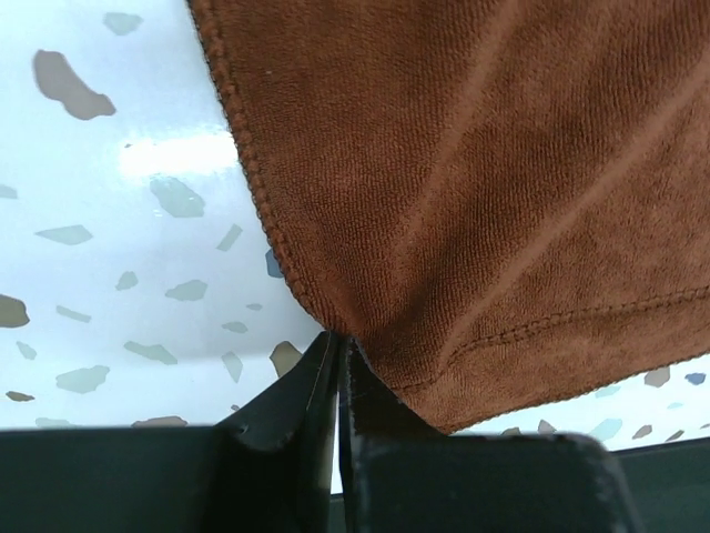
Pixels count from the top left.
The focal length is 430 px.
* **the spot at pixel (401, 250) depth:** 13.9 centimeters
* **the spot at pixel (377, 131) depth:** 12.1 centimeters
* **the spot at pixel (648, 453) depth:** 22.2 centimeters
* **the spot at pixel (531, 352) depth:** 16.7 centimeters
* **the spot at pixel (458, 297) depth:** 14.3 centimeters
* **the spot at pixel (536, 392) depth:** 18.3 centimeters
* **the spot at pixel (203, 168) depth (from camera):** 12.3 centimeters
